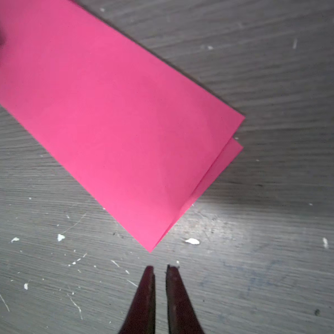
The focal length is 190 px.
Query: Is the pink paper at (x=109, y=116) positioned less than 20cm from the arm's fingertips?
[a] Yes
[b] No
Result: [a]
